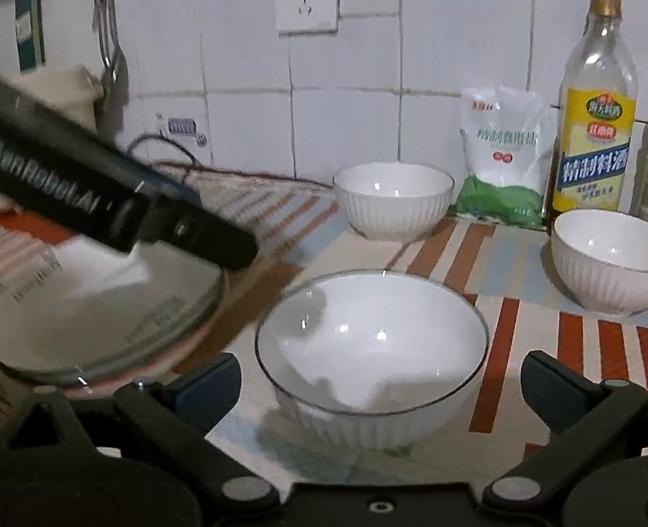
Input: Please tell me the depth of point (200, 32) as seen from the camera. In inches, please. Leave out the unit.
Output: 23.7
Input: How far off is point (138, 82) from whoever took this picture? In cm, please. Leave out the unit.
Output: 69.7
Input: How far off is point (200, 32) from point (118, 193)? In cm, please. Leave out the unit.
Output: 58.5
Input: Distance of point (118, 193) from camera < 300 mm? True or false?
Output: true
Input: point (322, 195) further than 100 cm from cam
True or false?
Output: false
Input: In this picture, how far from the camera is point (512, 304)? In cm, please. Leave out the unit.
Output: 34.2
